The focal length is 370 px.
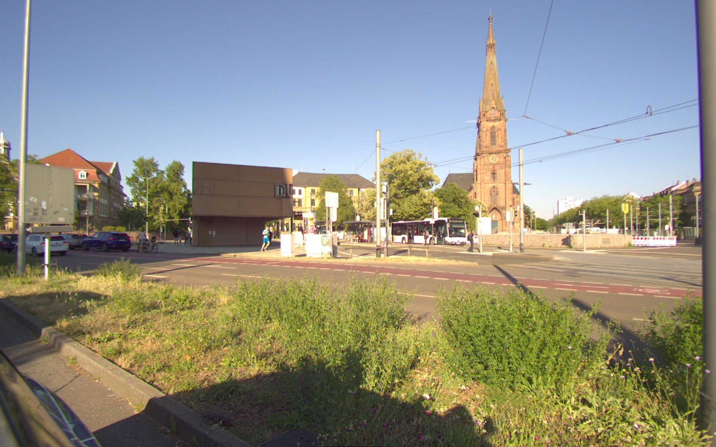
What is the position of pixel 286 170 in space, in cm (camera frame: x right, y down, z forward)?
(-649, -499, 3644)

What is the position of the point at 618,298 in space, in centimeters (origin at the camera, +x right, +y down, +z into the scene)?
(613, 170, 858)

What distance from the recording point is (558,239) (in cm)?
3732

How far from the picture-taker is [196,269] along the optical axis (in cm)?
1578

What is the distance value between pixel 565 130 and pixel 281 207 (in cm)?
2631

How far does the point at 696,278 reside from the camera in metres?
12.6

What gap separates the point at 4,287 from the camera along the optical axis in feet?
29.6

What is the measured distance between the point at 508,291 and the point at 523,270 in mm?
6278

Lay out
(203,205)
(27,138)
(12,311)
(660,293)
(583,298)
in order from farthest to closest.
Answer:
(203,205) > (27,138) > (660,293) > (583,298) > (12,311)

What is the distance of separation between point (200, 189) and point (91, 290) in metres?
26.1

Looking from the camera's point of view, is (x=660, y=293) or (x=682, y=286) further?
(x=682, y=286)

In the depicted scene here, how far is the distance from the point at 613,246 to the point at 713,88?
139ft

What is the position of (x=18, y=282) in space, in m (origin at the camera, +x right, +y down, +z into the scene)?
(-8.59, 1.50, 9.58)

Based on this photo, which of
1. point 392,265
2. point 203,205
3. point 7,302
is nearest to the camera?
point 7,302

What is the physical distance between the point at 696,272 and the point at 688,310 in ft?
32.0

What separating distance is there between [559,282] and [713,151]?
968 centimetres

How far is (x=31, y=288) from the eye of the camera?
30.4 feet

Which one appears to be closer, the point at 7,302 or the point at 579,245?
the point at 7,302

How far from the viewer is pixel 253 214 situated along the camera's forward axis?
35.1m

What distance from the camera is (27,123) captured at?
39.4 feet

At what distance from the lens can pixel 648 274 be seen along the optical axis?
13.5 metres

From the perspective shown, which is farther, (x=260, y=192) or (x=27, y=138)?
(x=260, y=192)

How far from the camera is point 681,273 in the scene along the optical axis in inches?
541
